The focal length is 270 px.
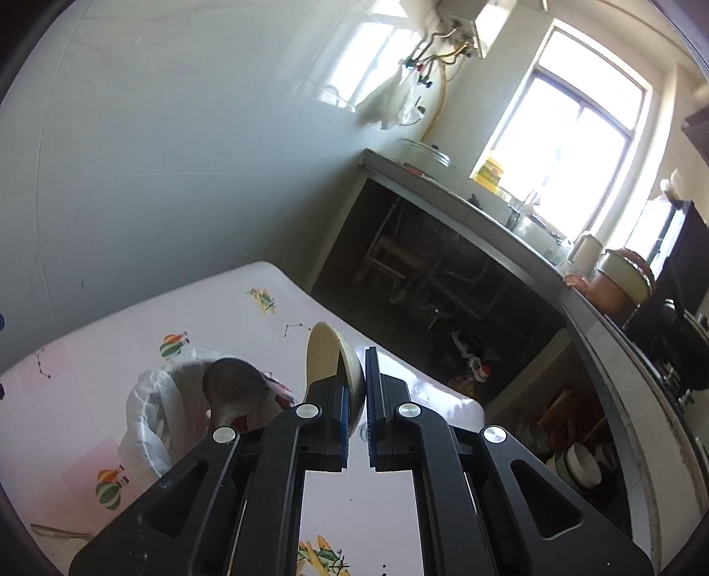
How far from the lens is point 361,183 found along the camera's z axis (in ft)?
3.624

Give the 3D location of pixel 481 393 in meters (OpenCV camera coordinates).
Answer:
(0.480, 0.411, 0.973)

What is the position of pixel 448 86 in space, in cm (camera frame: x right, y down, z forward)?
(47.3, -112.3, 112.1)

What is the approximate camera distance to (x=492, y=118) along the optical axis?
3.883 feet

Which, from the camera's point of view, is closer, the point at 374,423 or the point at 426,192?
the point at 374,423

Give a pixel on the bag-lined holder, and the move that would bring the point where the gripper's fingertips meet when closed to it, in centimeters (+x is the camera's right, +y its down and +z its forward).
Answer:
[146, 417], offset (-11.2, 2.8, -3.4)

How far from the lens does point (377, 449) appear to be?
67mm

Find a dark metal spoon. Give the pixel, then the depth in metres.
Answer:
[232,390], 0.148 metres

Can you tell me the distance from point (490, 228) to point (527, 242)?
1.811 feet

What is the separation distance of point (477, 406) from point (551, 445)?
0.375 m

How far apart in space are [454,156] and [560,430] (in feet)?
4.612

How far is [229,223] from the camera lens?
68.7 centimetres

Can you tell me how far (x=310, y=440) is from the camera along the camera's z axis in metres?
0.068

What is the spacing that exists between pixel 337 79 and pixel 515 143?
119.6 cm

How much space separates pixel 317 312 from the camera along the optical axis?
1.693ft

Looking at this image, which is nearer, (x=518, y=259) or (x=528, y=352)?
(x=518, y=259)

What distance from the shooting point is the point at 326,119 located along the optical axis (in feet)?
2.345

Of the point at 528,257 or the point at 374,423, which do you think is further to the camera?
the point at 528,257

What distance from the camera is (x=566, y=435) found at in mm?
604
